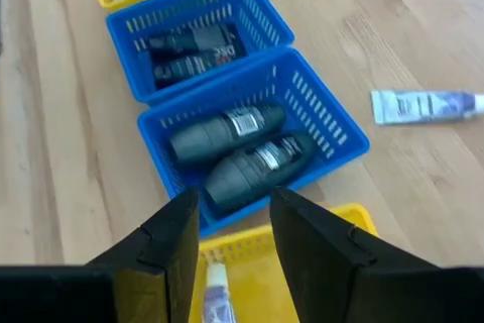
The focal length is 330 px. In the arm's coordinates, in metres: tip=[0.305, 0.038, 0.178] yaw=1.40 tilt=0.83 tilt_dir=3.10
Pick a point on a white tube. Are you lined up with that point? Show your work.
White tube: at (216, 301)
Spot straight below the gripper: (244, 263)
Error right in the image ≈ -0.021 m
Error up in the image ≈ -0.028 m
Image right, in the arm's axes = (cos(yaw), sin(yaw)) = (cos(1.40), sin(1.40)) = (0.170, 0.985)
Image up, in the arm's axes = (-sin(yaw), cos(yaw)) = (-0.985, 0.170)
Move = error right · image right + error up · image up = -0.021 · (0.170, 0.985) + (-0.028) · (-0.985, 0.170) = (0.024, -0.025) m
Goal = tip + move = (0.305, 0.038) + (0.024, -0.025) = (0.329, 0.013) m
Distance to move = √(0.024² + (-0.025)²) = 0.035 m
Lined up (within 0.02 m)? 0.035 ≥ 0.02, so no
